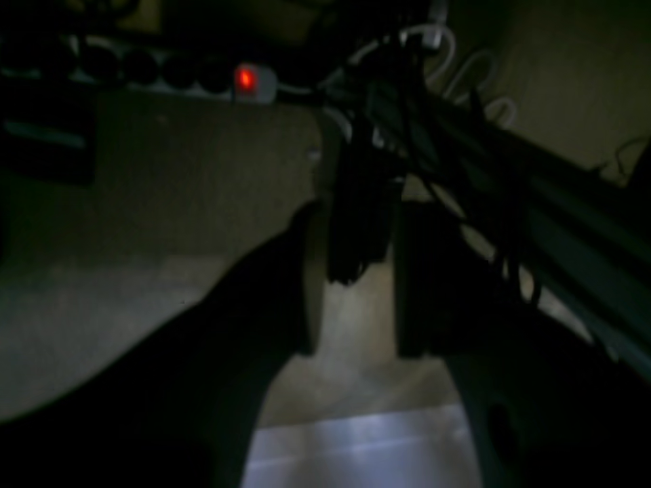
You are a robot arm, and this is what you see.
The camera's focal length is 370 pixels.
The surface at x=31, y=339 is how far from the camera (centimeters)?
77.8
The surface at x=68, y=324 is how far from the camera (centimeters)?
77.3
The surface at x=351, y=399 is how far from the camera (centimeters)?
114.3
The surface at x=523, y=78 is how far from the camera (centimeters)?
66.9
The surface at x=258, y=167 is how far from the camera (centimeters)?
66.0
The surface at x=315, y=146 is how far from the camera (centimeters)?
65.6
